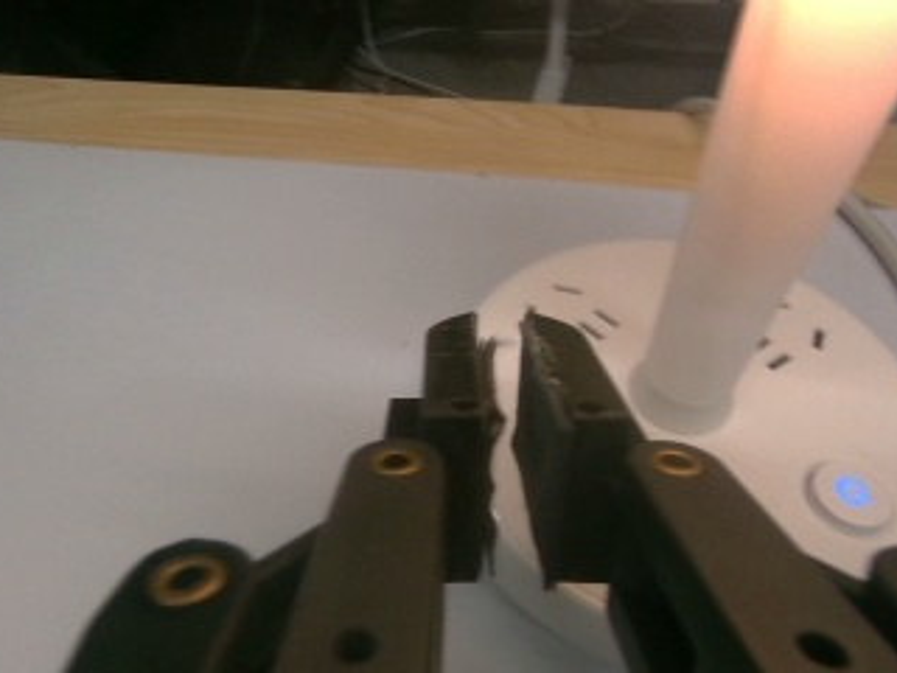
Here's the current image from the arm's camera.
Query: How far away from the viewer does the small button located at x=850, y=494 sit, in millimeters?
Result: 129 mm
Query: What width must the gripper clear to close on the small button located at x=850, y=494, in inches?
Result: 0.7 in
